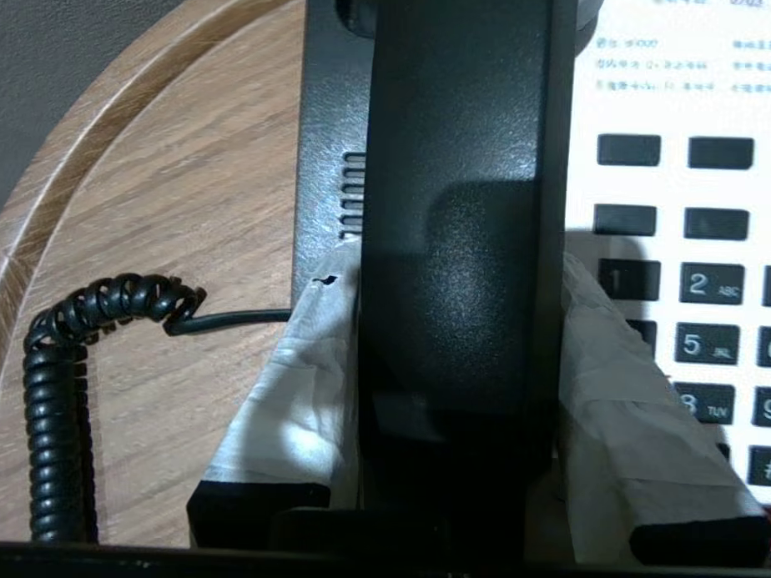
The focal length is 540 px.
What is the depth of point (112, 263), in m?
0.197
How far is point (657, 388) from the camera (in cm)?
7.6
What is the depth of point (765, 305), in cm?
13.3
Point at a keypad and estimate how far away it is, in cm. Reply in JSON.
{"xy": [711, 280], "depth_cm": 13.3}
